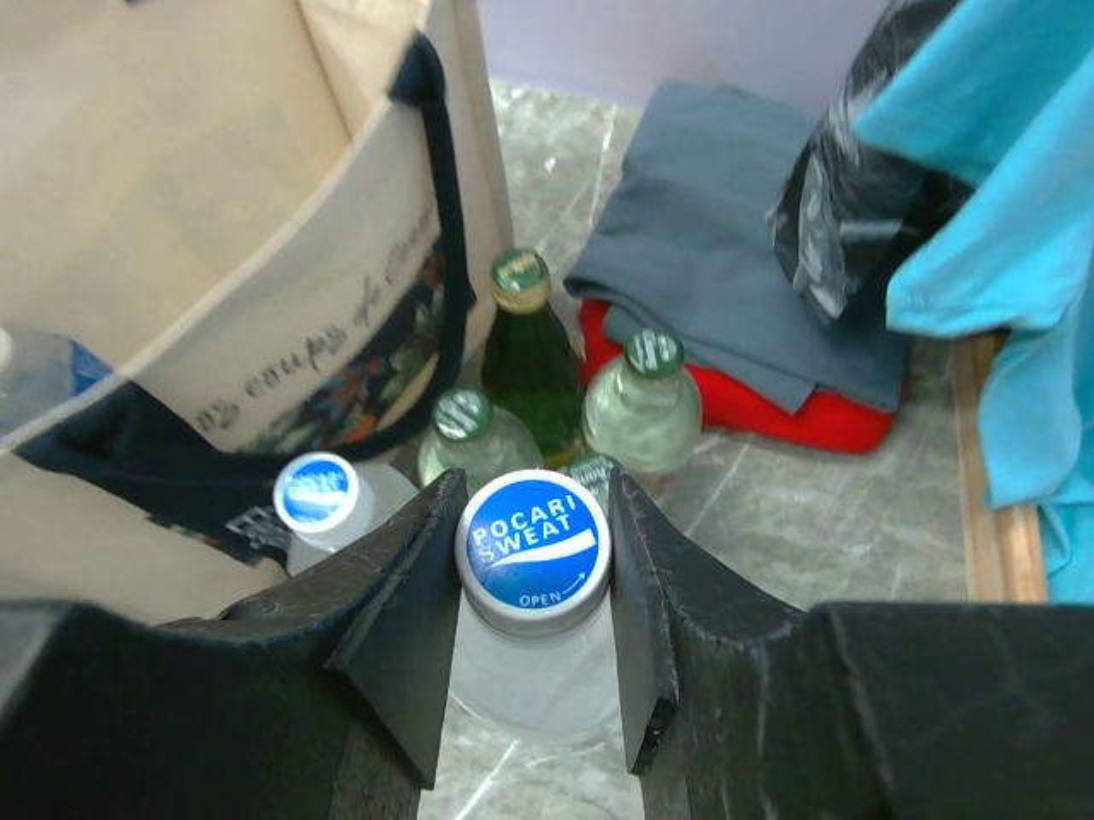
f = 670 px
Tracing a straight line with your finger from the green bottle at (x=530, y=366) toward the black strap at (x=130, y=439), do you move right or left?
left
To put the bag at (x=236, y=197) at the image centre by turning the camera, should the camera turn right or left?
left
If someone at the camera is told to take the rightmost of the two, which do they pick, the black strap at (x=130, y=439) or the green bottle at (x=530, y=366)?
the green bottle
